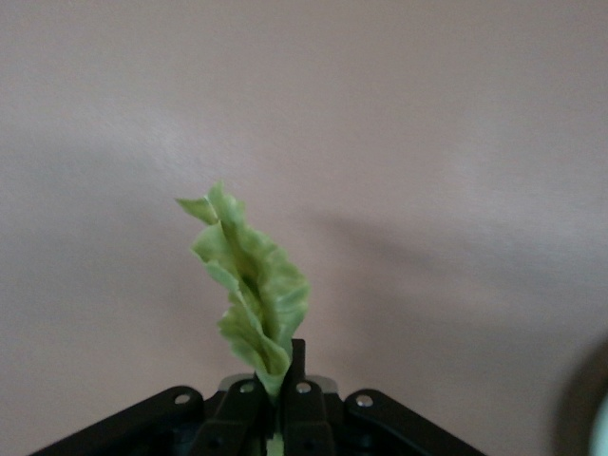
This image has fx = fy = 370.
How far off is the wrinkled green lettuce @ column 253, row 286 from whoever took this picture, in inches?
5.1 in.
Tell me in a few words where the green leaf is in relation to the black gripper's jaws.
Held between the jaws
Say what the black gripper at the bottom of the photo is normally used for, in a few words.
Grasping and holding objects
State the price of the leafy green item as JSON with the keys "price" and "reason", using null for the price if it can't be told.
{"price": null, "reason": "The photo doesn't show what it cost, so I can't tell."}
